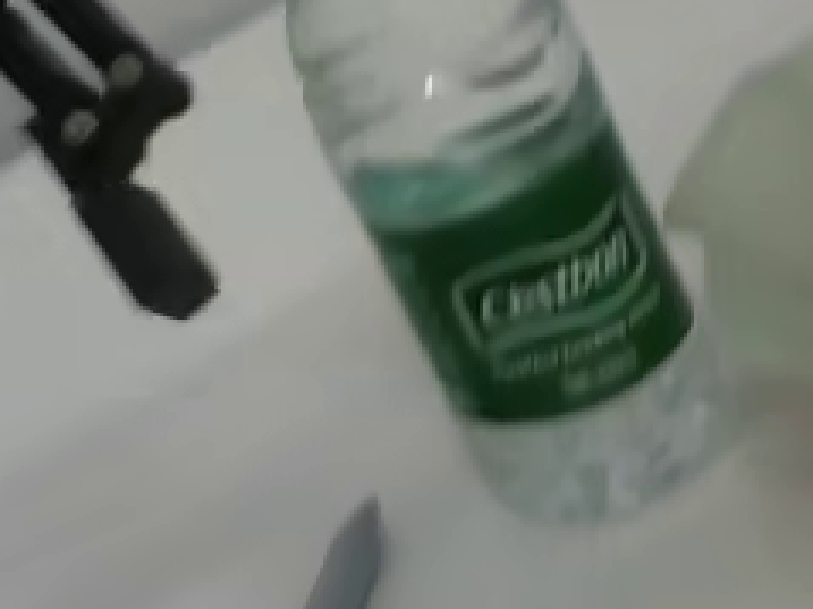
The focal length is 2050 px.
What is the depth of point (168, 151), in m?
0.79
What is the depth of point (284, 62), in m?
0.82
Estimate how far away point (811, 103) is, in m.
0.48
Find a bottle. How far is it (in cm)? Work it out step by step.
Location: (447, 73)
Endpoints: (343, 183), (590, 68)
Span in pixels = sqrt((590 - 343)**2 + (183 - 68)**2) = 272 px
True span ~ 5.7 cm
Distance from the camera = focal length * true span / span in pixels = 2050 * 5.7 / 272 = 43.0 cm
